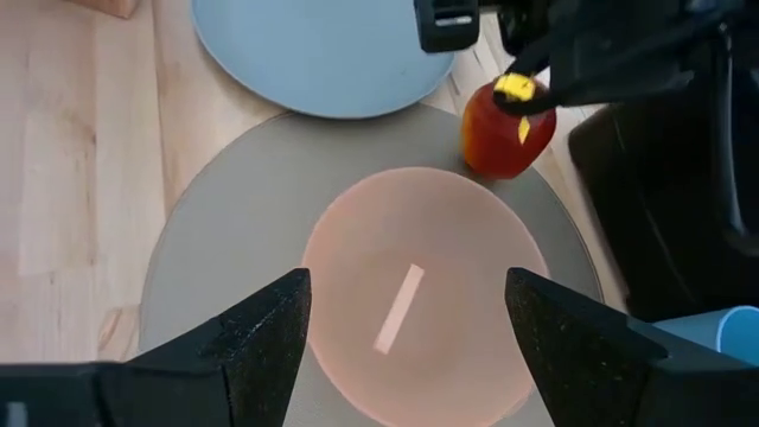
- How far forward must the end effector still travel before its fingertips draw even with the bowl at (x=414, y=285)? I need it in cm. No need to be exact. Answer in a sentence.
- Along the gripper's pointing direction, the bowl at (x=414, y=285) lies ahead of the fingertips by 18 cm.
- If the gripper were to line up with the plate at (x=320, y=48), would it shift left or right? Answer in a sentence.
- Horizontally, the plate at (x=320, y=48) is offset from the gripper to the left.
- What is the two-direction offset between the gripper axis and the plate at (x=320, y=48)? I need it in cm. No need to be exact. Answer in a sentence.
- Aligning the claw with the plate at (x=320, y=48) in the end effector's frame takes 7 cm left and 8 cm up.
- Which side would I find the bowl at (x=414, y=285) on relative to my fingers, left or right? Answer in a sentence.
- Relative to the end effector, the bowl at (x=414, y=285) falls on the right.
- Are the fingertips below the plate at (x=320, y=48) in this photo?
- Yes.
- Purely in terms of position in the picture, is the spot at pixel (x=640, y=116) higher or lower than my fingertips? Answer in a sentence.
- In the picture, the spot at pixel (x=640, y=116) appears higher than the fingertips.
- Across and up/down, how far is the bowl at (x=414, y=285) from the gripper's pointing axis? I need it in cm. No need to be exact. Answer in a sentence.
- The alignment correction needed for the bowl at (x=414, y=285) in the gripper's own frame is 2 cm right and 11 cm down.
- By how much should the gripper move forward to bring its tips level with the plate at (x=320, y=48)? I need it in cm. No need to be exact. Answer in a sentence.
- The axial distance from the jaws to the plate at (x=320, y=48) is 32 cm.
